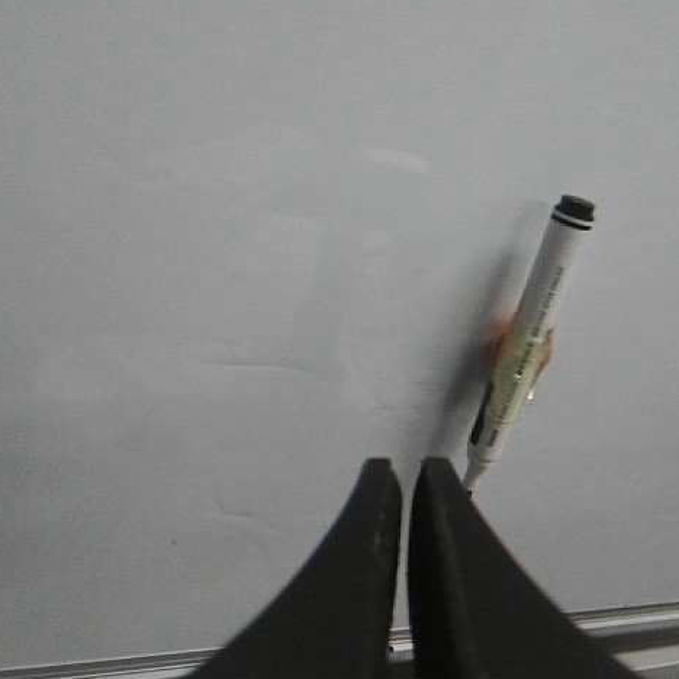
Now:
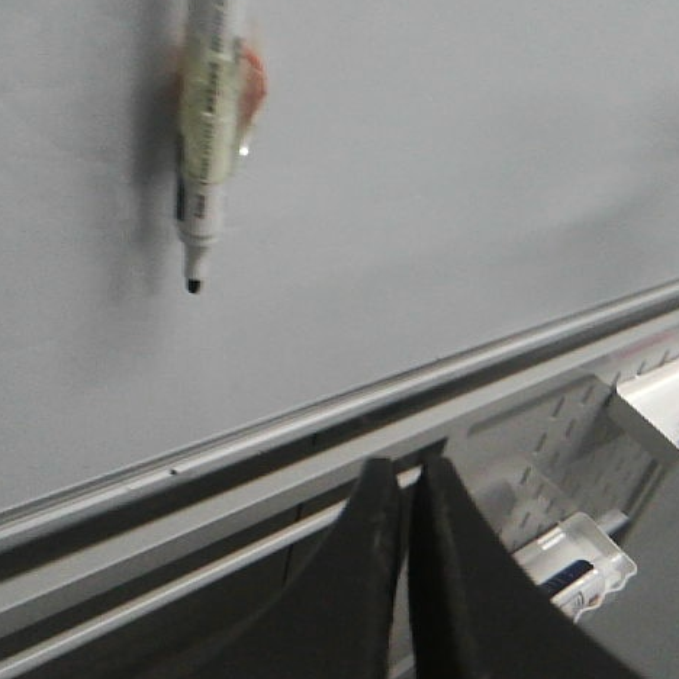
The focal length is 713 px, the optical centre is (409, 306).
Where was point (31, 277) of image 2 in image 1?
[358, 463]
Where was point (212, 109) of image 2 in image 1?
[521, 373]
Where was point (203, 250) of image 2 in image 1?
[483, 469]
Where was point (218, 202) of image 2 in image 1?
[504, 436]
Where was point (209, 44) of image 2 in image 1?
[531, 331]
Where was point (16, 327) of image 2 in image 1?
[335, 497]
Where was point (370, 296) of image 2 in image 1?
[581, 532]
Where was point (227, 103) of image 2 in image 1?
[530, 370]
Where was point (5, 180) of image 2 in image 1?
[372, 395]
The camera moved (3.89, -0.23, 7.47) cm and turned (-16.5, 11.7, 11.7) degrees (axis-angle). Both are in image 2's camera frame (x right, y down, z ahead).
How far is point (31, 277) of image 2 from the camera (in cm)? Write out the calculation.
Same point in image 1: (358, 463)
Lens distortion: small
With the camera's turn undone = (358, 463) rotated by (16.5, -11.7, -11.7) degrees = (223, 280)
Disparity in x = 223 - 31 = 192 px
Pixels from centre = 223 - 409 = -186 px
Depth = (focal length · move right - pixels from centre · move ahead) / disparity = (713 · 3.89 - (-186) · 7.47) / 192 = (2773.57 - (-1389.42)) / 192 = 4162.99 / 192 = 21.7 cm
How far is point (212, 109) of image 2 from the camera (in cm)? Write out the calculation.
Same point in image 1: (521, 373)
Lens distortion: small
With the camera's turn undone = (521, 373) rotated by (16.5, -11.7, -11.7) degrees = (365, 157)
Disparity in x = 365 - 212 = 153 px
Pixels from centre = 365 - 409 = -44 px
Depth = (focal length · move right - pixels from centre · move ahead) / disparity = (713 · 3.89 - (-44) · 7.47) / 153 = (2773.57 - (-328.68)) / 153 = 3102.25 / 153 = 20.3 cm
